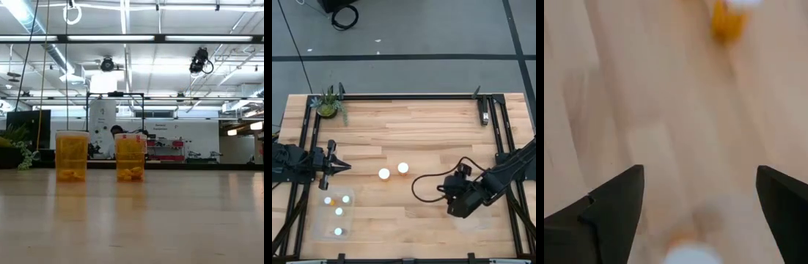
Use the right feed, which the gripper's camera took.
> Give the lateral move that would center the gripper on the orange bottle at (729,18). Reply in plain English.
About 3.8 centimeters to the right.
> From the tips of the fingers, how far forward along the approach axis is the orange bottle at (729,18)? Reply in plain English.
Looks like 17.1 centimeters.
